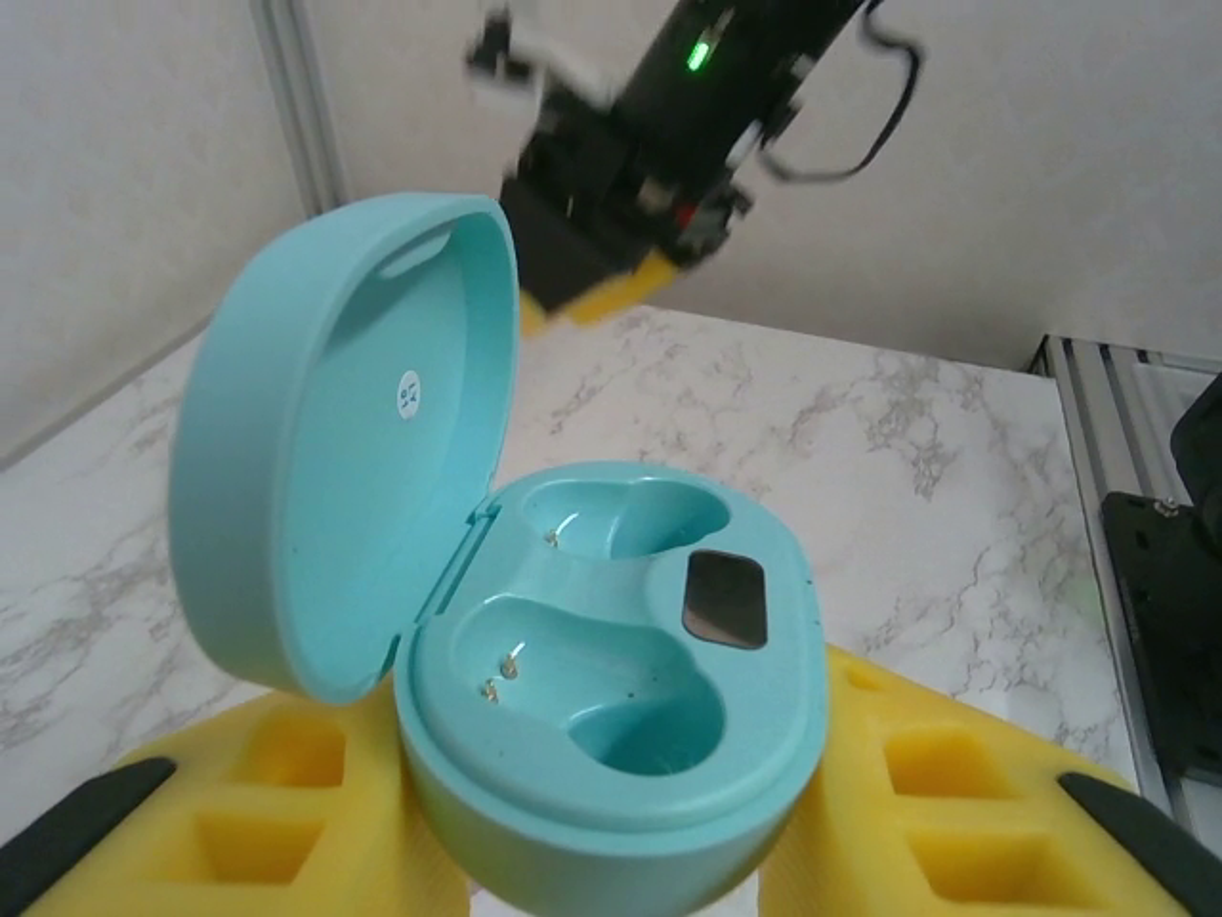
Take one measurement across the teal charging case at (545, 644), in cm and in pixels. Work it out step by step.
Real size ≈ 5.8 cm
Edges: (230, 292), (748, 871)
Size in pixels = √((748 − 230)² + (871 − 292)²) = 777 px
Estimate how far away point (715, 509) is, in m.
0.09
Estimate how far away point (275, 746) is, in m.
0.07
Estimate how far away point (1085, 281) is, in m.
0.62
